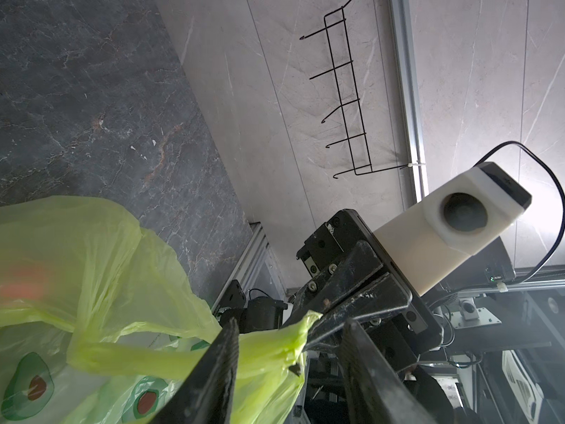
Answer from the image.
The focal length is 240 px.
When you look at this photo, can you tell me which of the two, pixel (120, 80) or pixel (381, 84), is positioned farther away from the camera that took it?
Pixel (381, 84).

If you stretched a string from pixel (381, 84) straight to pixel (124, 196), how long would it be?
~54.2 cm.

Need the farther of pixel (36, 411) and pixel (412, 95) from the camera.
Pixel (412, 95).

